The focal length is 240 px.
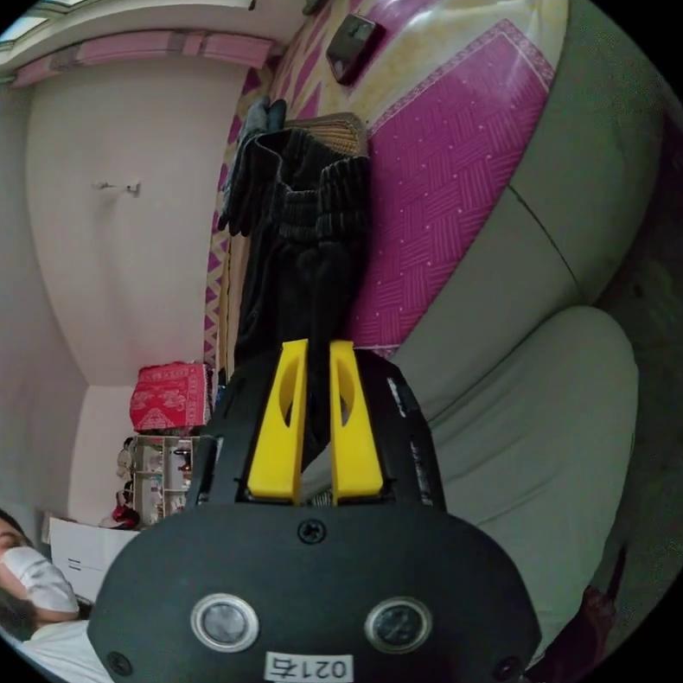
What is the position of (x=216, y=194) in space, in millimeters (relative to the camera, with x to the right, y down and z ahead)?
(-1352, -1657, 2201)

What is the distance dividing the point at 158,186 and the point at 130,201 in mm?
408

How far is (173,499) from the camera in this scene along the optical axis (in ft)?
9.098

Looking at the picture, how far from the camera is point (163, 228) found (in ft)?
7.269

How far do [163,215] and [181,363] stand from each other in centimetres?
259.8

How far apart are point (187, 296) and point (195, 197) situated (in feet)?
4.577

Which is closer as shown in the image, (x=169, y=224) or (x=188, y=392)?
(x=169, y=224)

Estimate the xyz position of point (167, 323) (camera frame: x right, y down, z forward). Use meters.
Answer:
(-2.657, -0.278, 3.121)

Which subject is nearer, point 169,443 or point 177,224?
point 177,224

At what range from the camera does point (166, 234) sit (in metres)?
2.275

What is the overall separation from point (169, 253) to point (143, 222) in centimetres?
52.3

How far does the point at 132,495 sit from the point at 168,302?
3045 millimetres

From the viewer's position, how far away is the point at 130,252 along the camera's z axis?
218.8cm

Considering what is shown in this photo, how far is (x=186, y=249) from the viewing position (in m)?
2.503

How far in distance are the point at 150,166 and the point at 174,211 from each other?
0.622 m

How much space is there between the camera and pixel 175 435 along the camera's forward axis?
325.1 cm

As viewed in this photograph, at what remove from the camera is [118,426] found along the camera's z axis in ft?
9.746

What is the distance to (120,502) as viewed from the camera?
2172mm

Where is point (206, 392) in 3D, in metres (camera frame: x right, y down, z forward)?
(-2.219, 0.862, 3.572)

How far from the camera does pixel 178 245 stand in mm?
2436
